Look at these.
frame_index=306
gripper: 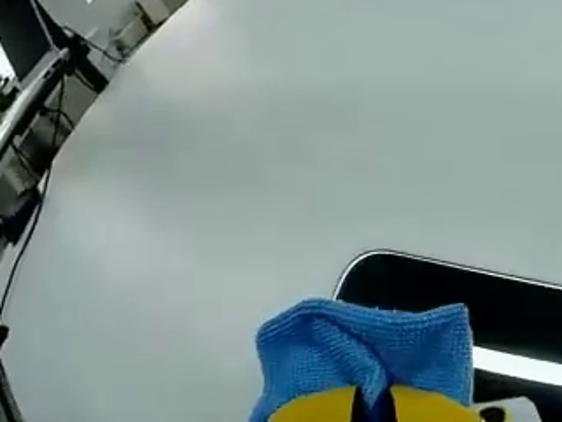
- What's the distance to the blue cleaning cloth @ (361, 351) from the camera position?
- 4.1 inches
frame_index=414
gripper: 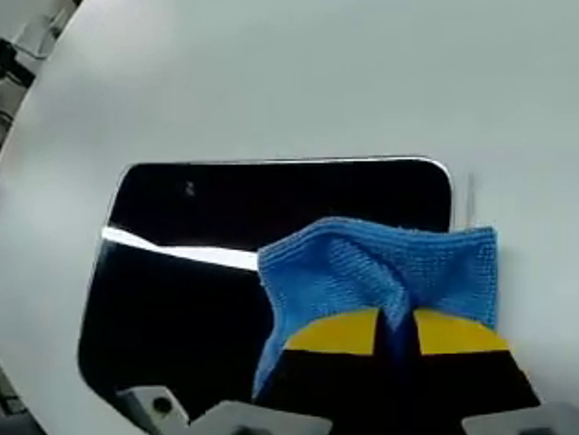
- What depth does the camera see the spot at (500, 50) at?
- 5.9 inches
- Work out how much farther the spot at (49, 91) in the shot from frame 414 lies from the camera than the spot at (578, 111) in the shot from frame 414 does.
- 16.2 inches
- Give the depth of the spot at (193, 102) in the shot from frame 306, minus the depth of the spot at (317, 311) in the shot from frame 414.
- 8.8 inches
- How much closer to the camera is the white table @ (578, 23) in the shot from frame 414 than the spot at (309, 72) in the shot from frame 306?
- 5.9 inches
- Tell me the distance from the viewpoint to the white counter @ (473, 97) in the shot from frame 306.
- 7.3 inches
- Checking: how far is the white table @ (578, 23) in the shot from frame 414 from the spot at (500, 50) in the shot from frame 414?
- 1.8 inches
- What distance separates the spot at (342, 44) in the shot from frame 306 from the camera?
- 11.1 inches
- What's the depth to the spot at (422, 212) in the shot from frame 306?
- 6.4 inches
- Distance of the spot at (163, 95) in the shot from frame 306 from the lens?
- 16.2 inches
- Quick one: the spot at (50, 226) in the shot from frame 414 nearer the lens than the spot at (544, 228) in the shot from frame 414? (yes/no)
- no
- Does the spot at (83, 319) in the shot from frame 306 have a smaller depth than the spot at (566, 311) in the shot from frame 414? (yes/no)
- no
